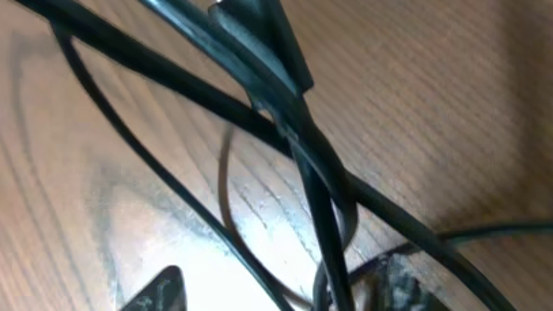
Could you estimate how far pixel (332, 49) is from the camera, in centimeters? Approximately 19.4 centimeters.
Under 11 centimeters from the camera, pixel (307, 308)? Nope.
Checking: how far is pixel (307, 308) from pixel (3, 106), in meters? Approximately 0.223 meters.
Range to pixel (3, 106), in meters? Approximately 0.270 meters.
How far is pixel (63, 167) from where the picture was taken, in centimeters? Approximately 24.4 centimeters.
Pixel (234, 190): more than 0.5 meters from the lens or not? Nope.
